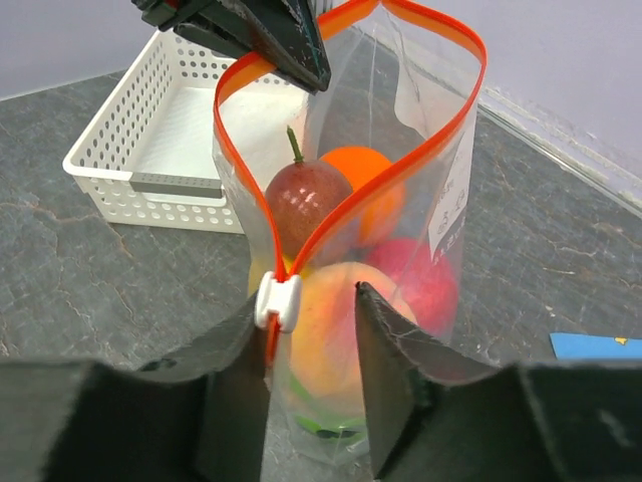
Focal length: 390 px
Depth of the point at x=325, y=208 from the viewer, in inches? about 8.2 inches
What's the length of the vector from the point at x=397, y=333 to the point at x=179, y=254, in inches? about 13.2 inches
Checking: how far is the point at x=179, y=254 from my camera right now, in inches? about 15.3 inches
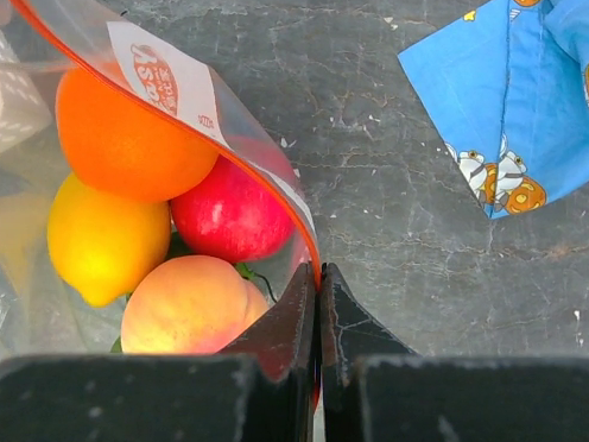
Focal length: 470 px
Depth of the point at x=329, y=17 from the viewer, in inches? about 14.2 inches
What's the length of the vector from the point at x=8, y=277 to the point at x=472, y=141, in inches? about 14.9 inches
Checking: how far is the point at x=219, y=206 from my camera right now, in inches? about 9.8 inches
